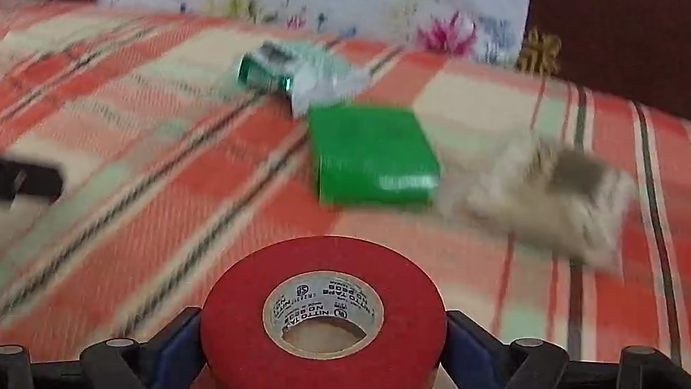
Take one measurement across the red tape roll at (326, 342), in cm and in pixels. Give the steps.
Physical size: about 5.6 cm
Endpoints: (201, 332), (441, 352)
Apparent size = sqrt((441 - 201)^2 + (352 - 332)^2) = 241 px
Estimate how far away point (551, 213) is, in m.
0.208
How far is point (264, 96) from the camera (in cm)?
30.5
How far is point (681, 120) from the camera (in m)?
0.336
